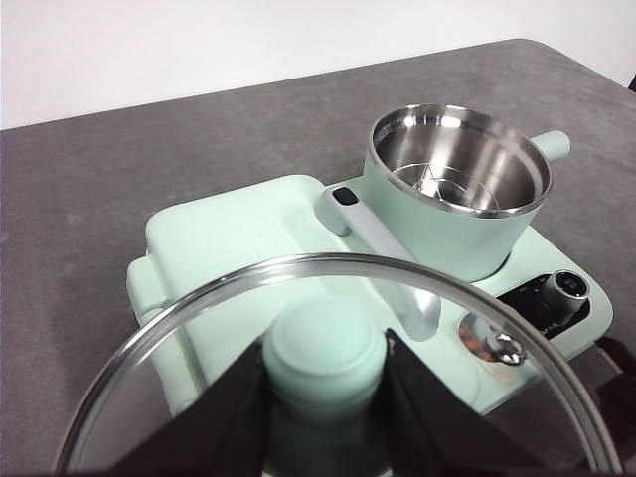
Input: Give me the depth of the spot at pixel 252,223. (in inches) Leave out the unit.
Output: 15.0
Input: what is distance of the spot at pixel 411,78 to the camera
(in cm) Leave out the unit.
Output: 78.9
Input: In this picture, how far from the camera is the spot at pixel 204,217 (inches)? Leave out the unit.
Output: 15.0
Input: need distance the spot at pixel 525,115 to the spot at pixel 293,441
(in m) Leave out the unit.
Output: 0.762
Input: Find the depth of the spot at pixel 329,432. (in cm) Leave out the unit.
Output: 10.6
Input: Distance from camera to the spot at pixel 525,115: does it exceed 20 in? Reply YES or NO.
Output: YES.
